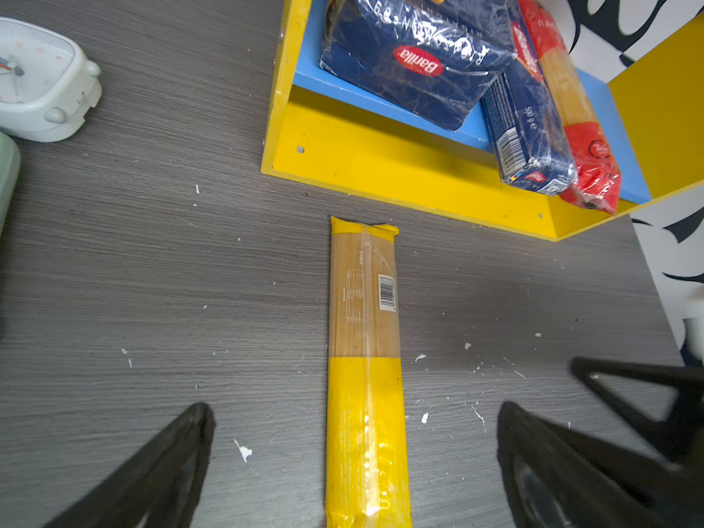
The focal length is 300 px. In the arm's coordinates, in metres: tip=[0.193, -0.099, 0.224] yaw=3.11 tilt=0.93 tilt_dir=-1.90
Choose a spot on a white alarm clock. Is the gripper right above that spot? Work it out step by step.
White alarm clock: at (14, 78)
Going straight down, the gripper lands at: (262, 400)
Offset right in the image ≈ -0.236 m
Offset up in the image ≈ 0.235 m
Image right, in the arm's axes = (cos(yaw), sin(yaw)) = (cos(3.11), sin(3.11)) = (-1.000, 0.032)
Image up, in the arm's axes = (-sin(yaw), cos(yaw)) = (-0.032, -1.000)
Move = offset right × image right + offset up × image up = -0.236 × (-1.000, 0.032) + 0.235 × (-0.032, -1.000) = (0.228, -0.243) m
New position = tip + move = (0.193, -0.099) + (0.228, -0.243) = (0.421, -0.342) m
Length of the move = √(0.228² + (-0.243)²) = 0.333 m
Lined up (within 0.02 m)? 0.333 ≥ 0.02, so no
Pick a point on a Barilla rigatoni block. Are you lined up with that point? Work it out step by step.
Barilla rigatoni block: at (411, 59)
Going straight down, the gripper lands at: (262, 400)
Offset right in the image ≈ 0.058 m
Offset up in the image ≈ 0.215 m
Image right, in the arm's axes = (cos(yaw), sin(yaw)) = (cos(3.11), sin(3.11)) = (-1.000, 0.032)
Image up, in the arm's axes = (-sin(yaw), cos(yaw)) = (-0.032, -1.000)
Move = offset right × image right + offset up × image up = 0.058 × (-1.000, 0.032) + 0.215 × (-0.032, -1.000) = (-0.065, -0.213) m
New position = tip + move = (0.193, -0.099) + (-0.065, -0.213) = (0.128, -0.312) m
Length of the move = √((-0.065)² + (-0.213)²) = 0.223 m
Lined up (within 0.02 m)? 0.223 ≥ 0.02, so no
